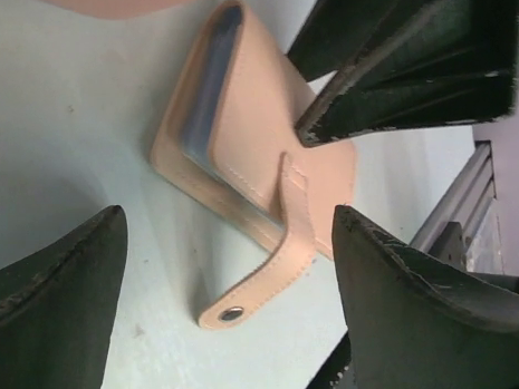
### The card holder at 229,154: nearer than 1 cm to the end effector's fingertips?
No.

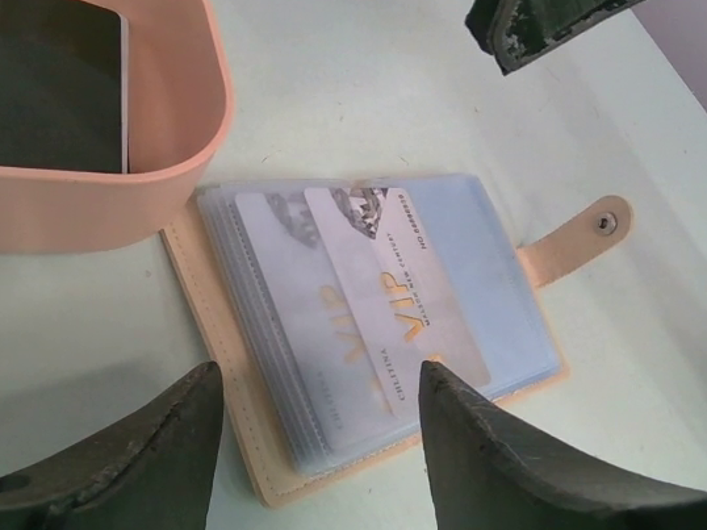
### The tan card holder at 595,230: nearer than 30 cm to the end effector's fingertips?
Yes.

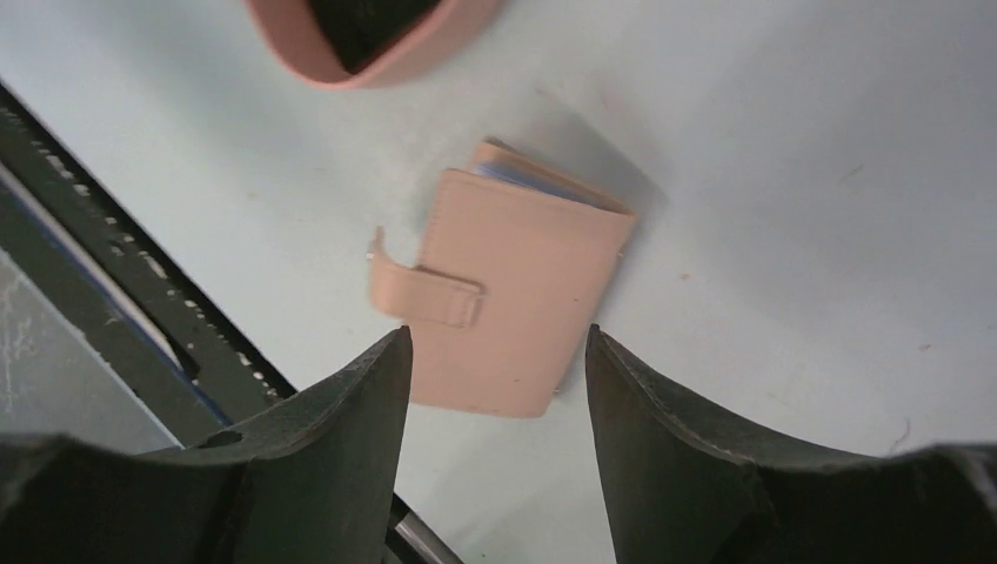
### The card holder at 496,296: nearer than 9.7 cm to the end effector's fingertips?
Yes.

